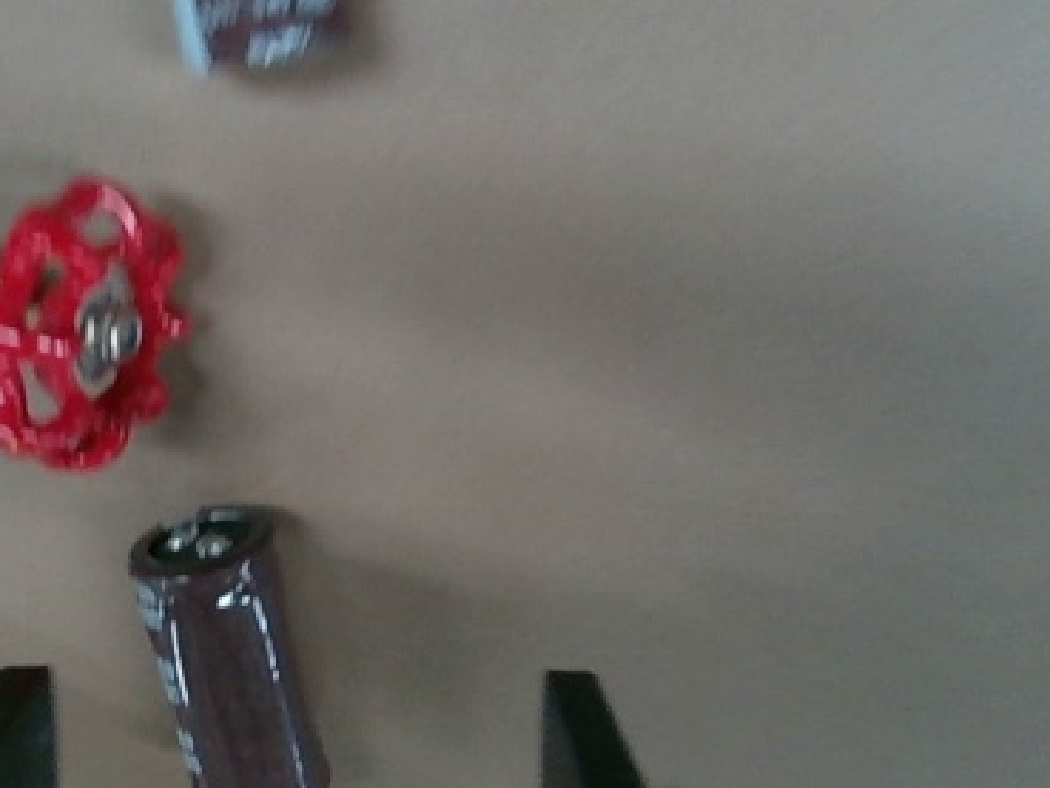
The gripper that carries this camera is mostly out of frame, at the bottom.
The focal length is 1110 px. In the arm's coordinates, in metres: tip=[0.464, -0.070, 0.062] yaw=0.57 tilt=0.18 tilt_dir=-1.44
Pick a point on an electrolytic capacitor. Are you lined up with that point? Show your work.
Electrolytic capacitor: pixel (229, 669)
Spot straight below the gripper: (341, 546)
Gap right in the picture ≈ -0.021 m
Gap up in the picture ≈ -0.015 m
Picture right, in the arm's axes = (cos(yaw), sin(yaw)) = (cos(0.57), sin(0.57)) = (0.842, 0.540)
Picture up, in the arm's axes = (-sin(yaw), cos(yaw)) = (-0.540, 0.842)
Move = gap right * picture right + gap up * picture up = -0.021 * (0.842, 0.540) + (-0.015) * (-0.540, 0.842) = (-0.010, -0.024) m
Goal = tip + move = (0.464, -0.070) + (-0.010, -0.024) = (0.454, -0.094) m
Length of the move = sqrt((-0.010)^2 + (-0.024)^2) = 0.026 m
Lined up (within 0.02 m)? 0.026 >= 0.02, so no
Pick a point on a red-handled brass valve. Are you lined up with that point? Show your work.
Red-handled brass valve: pixel (15, 328)
Spot straight below the gripper: (341, 546)
Gap right in the picture ≈ -0.046 m
Gap up in the picture ≈ 0.059 m
Picture right, in the arm's axes = (cos(yaw), sin(yaw)) = (cos(0.57), sin(0.57)) = (0.842, 0.540)
Picture up, in the arm's axes = (-sin(yaw), cos(yaw)) = (-0.540, 0.842)
Move = gap right * picture right + gap up * picture up = -0.046 * (0.842, 0.540) + 0.059 * (-0.540, 0.842) = (-0.071, 0.025) m
Goal = tip + move = (0.464, -0.070) + (-0.071, 0.025) = (0.393, -0.045) m
Length of the move = sqrt((-0.071)^2 + 0.025^2) = 0.075 m
Lined up (within 0.02 m)? 0.075 >= 0.02, so no
